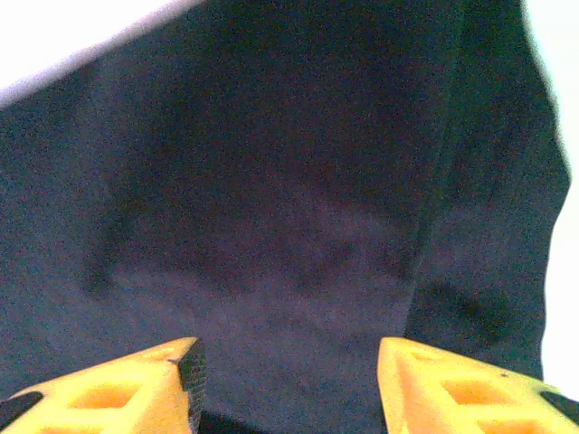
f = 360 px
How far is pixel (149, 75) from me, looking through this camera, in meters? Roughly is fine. around 0.10 meters
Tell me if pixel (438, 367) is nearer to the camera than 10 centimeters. yes
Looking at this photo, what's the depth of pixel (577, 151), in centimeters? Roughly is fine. around 12 centimeters
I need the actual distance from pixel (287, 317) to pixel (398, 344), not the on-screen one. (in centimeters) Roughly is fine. around 6 centimeters
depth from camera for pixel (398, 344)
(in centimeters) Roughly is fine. around 8 centimeters
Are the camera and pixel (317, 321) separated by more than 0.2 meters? no
